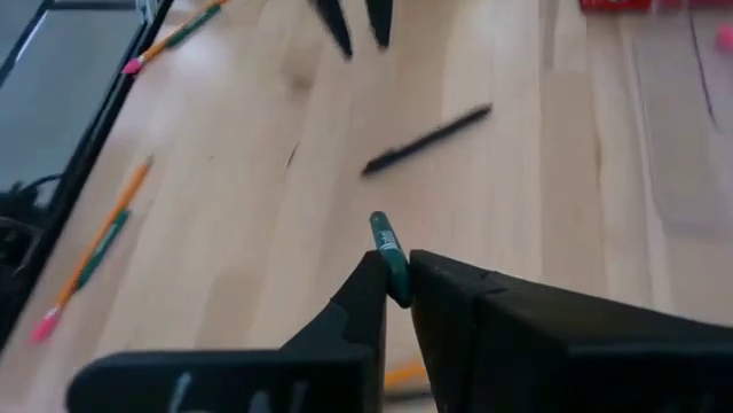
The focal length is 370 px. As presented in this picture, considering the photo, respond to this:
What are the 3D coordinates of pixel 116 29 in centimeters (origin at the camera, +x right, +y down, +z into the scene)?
(-32.8, -23.0, 48.4)

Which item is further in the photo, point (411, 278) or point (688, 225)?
point (688, 225)

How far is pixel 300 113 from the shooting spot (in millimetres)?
397

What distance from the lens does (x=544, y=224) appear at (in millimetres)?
315

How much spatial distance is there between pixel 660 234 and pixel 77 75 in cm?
65.2

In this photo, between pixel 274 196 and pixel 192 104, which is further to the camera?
pixel 192 104

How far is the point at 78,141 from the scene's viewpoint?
41.7 cm

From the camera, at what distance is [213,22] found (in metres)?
0.47

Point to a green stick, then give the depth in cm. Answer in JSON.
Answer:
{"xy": [387, 244], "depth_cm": 11.4}

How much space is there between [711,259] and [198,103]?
506 mm

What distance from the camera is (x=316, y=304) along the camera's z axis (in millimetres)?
315

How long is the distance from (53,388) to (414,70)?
450 mm

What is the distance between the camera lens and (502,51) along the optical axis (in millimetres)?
393

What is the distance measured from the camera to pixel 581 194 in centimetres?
32.0

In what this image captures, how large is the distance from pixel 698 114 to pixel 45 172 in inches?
25.88

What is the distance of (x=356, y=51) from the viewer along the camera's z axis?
0.42 metres

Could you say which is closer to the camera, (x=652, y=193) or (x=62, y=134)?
(x=652, y=193)

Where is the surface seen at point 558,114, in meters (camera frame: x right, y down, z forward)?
(0.186, -0.086, 0.354)
